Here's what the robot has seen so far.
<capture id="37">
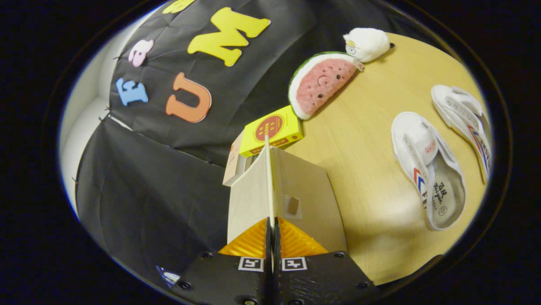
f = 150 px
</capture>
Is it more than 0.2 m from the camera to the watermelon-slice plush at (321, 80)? yes
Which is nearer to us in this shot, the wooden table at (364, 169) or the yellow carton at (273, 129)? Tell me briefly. The wooden table sits closer.
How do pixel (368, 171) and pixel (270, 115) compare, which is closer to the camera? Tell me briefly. Pixel (368, 171) is nearer the lens.
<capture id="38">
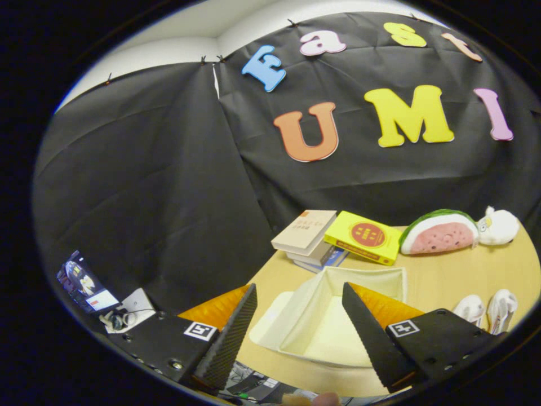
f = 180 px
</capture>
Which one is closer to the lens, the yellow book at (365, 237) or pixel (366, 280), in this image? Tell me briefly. Pixel (366, 280), I think.
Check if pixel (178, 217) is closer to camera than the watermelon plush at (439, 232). no
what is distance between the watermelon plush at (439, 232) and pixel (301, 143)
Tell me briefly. Around 0.77 m, point to point.
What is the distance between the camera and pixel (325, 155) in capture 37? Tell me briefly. Looks like 0.38 m.
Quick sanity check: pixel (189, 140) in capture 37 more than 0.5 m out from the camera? yes
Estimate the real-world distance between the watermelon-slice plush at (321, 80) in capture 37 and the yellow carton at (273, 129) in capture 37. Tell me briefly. Somewhere around 0.26 m.
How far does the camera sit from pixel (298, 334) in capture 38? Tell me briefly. Pixel (298, 334) in capture 38 sits about 0.27 m away.
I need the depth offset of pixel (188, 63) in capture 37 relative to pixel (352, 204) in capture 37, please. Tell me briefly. That's about 0.31 m.
